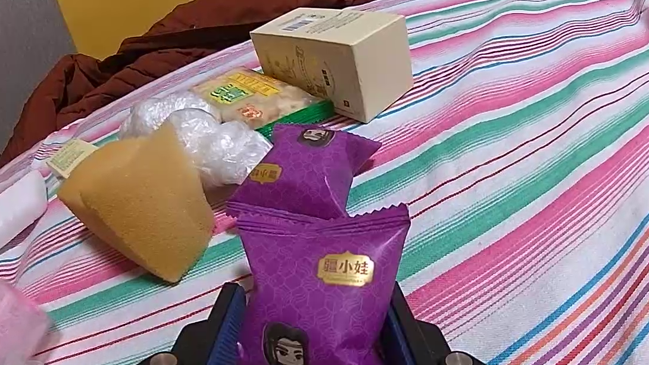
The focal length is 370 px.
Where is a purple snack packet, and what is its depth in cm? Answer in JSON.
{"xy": [318, 300], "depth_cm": 9.5}
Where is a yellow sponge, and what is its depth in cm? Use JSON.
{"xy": [137, 193], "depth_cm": 13.5}
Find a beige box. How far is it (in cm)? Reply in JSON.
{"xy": [345, 56], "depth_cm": 18.7}
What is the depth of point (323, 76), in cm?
21.2
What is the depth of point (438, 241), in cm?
13.8
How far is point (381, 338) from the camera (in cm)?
9.8
